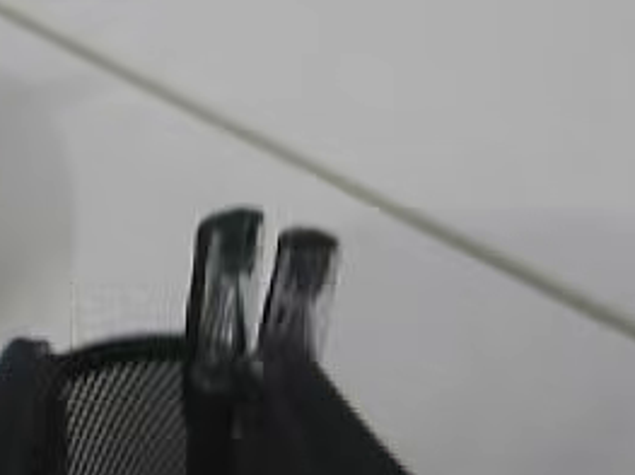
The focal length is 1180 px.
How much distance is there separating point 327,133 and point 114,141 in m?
0.074

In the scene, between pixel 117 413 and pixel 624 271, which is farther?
pixel 624 271

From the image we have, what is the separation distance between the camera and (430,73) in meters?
0.414

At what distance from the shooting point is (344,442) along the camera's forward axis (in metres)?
0.097

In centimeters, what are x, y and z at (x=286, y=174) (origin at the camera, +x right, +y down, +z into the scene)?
(-1.0, -2.0, 39.0)

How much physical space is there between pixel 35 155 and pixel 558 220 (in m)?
0.175

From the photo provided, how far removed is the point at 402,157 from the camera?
1.286 ft

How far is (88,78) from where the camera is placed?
42.9 centimetres

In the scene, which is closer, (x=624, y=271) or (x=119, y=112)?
(x=624, y=271)

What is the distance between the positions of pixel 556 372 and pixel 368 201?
0.263 ft

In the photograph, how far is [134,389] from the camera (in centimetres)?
23.4

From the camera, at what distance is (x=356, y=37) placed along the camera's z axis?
430 mm

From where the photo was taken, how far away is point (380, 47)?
425 mm

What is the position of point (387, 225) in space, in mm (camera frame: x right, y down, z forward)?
(21, -4, 374)

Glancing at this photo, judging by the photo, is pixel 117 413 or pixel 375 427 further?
pixel 375 427

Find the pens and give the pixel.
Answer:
[230,288]

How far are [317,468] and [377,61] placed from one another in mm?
338

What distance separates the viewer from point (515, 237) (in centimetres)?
36.9
